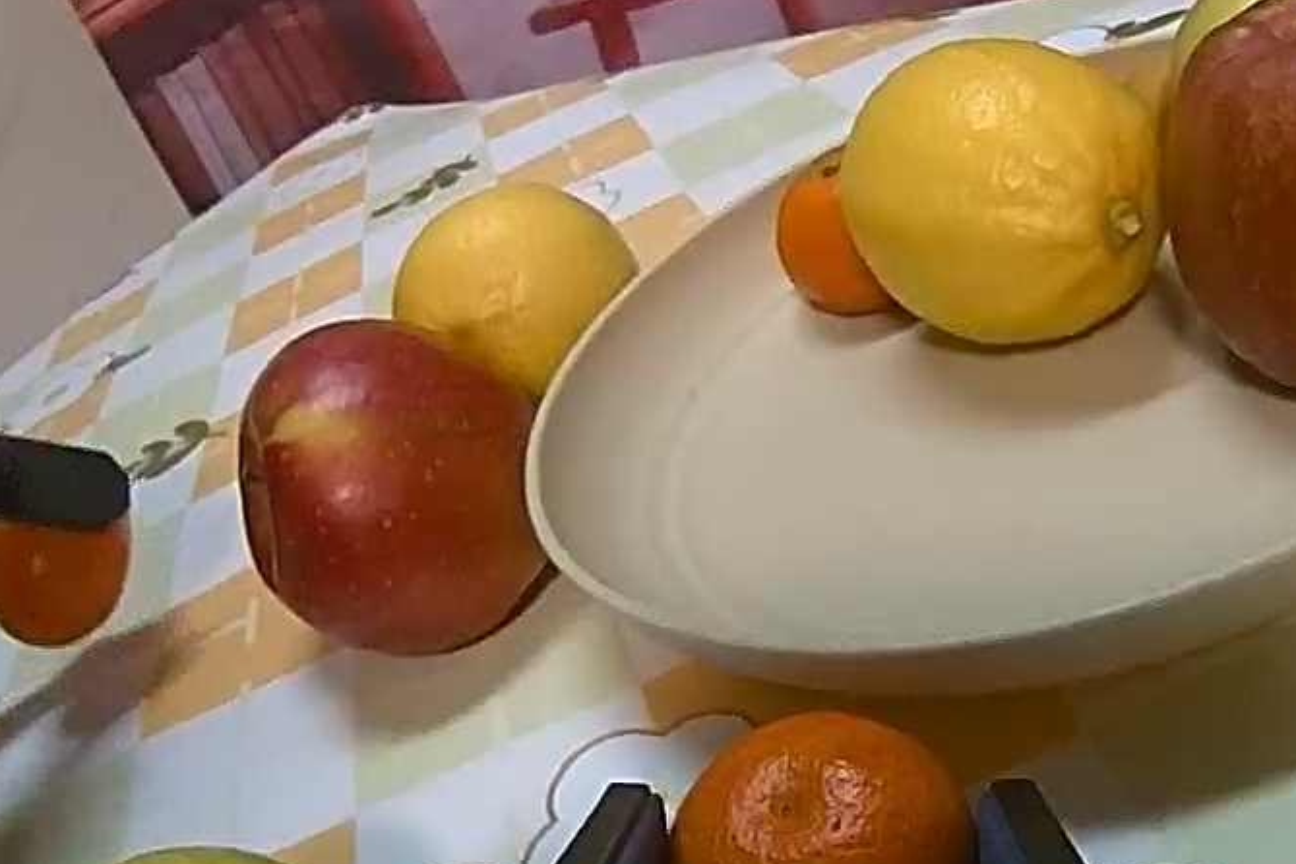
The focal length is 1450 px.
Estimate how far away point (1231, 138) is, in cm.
20.4
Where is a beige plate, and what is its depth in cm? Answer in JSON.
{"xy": [1083, 655], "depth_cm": 17.2}
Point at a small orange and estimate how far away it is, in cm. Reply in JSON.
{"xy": [61, 584], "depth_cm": 28.3}
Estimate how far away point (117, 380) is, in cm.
50.2
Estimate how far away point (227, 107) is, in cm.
89.8
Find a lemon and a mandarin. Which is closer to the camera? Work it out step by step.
Lemon: pixel (1004, 217), depth ~ 23.2 cm
Mandarin: pixel (820, 859), depth ~ 13.0 cm
Depths: 13.0 < 23.2
Closer: mandarin
